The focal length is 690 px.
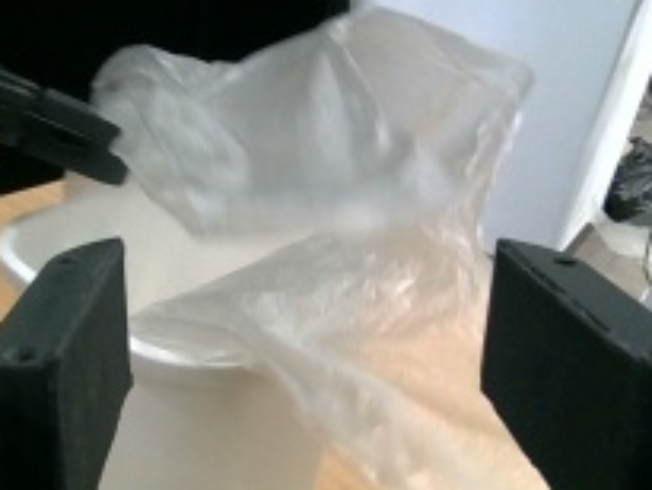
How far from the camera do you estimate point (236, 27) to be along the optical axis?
1687 mm

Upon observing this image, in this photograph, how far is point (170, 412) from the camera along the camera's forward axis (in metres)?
0.209

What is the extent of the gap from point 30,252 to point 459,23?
1760 millimetres

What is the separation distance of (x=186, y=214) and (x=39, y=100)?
0.067 meters

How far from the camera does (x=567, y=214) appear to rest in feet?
6.370

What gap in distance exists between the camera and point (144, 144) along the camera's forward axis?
0.249 metres

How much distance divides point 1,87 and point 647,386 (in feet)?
0.726

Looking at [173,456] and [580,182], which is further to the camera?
[580,182]

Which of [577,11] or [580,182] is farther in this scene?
[580,182]

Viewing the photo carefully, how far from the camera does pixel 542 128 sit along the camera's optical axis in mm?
1867

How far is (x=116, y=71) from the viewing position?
25.9cm

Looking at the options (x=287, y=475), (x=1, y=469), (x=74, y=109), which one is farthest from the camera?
(x=287, y=475)

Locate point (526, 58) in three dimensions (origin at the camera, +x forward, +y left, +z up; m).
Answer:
(1.816, -0.499, 0.470)

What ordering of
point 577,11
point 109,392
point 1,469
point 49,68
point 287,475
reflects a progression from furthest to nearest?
point 577,11 > point 49,68 > point 287,475 > point 109,392 > point 1,469

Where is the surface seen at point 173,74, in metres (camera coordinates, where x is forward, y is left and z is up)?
(0.251, 0.057, 0.063)

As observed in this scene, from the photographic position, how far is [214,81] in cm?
24.6

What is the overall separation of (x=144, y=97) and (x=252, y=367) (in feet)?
0.366

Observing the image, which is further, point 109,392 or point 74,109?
point 74,109

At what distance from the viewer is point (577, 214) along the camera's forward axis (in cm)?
207.2

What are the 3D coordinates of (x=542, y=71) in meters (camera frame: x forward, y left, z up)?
(1.814, -0.538, 0.436)

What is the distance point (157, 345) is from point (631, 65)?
1.975 meters

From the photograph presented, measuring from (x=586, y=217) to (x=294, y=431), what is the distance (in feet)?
7.085

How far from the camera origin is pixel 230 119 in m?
0.243
